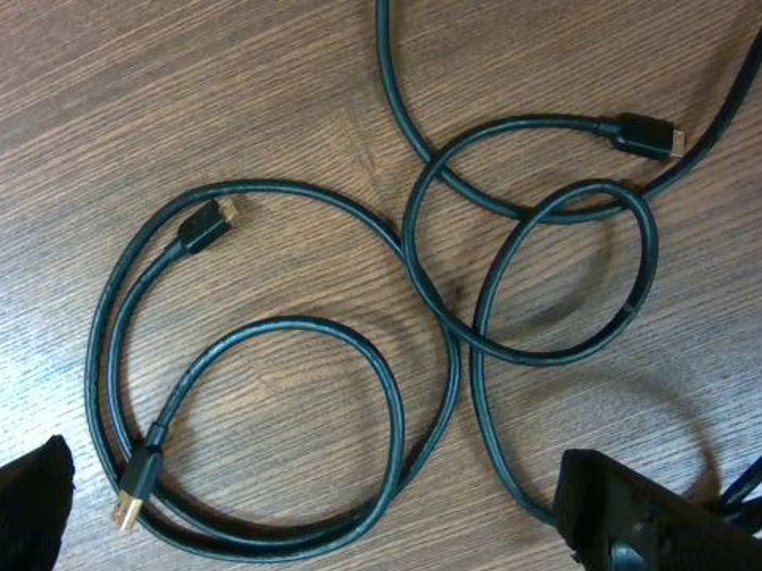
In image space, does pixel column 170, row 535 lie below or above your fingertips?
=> Pixel column 170, row 535 appears below the fingertips in the camera image.
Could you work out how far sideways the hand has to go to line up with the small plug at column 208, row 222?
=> Laterally, the small plug at column 208, row 222 lies away from the gripper tips by 2 inches to the left.
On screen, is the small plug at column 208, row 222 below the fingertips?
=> No.
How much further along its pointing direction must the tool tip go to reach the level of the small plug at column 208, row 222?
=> To be level with the small plug at column 208, row 222, the gripper must still advance 5 inches.
